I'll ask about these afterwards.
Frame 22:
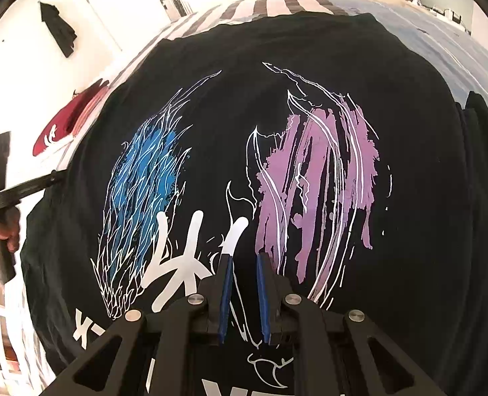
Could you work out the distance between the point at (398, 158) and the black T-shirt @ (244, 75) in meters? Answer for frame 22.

Roughly 0.16 m

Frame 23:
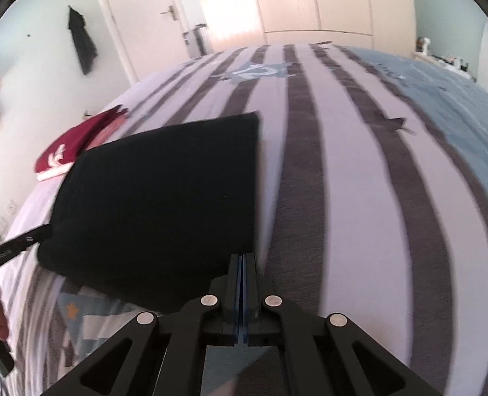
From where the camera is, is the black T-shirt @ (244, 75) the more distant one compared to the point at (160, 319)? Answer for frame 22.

Yes

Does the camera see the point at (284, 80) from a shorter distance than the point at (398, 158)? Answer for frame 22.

No

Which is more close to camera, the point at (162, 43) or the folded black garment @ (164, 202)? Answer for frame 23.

The folded black garment @ (164, 202)

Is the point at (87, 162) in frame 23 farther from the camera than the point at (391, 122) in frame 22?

Yes

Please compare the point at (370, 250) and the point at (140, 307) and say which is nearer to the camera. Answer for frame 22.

The point at (370, 250)

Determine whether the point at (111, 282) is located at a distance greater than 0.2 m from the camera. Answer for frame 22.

No

